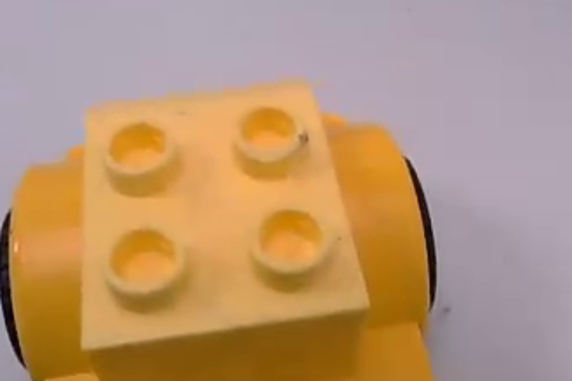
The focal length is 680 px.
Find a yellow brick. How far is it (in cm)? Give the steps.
Pixel: (221, 277)
Opposite edges: (84, 260), (350, 229)
Apparent size = √((350 - 84)² + (260 - 229)²) = 268 px
True size ≈ 3.2 cm
Depth = focal length × true size / apparent size = 680 × 3.2 / 268 = 8.1 cm
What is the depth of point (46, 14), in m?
0.168
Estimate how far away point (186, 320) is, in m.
0.076
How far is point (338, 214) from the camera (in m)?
0.083
